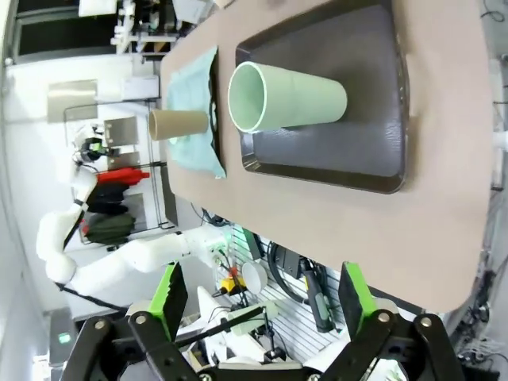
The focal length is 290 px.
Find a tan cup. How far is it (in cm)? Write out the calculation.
Pixel: (167, 123)
Edge pixels: (178, 111), (178, 136)
Span in pixels = 136 - 111 = 25 px
Physical span: about 6.7 cm
Depth = focal length * physical span / span in pixels = 290 * 6.7 / 25 = 77.7 cm
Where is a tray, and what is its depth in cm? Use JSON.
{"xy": [343, 41], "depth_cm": 38.1}
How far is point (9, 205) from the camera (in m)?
2.77
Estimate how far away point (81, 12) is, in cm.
203.6
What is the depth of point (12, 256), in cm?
274.9
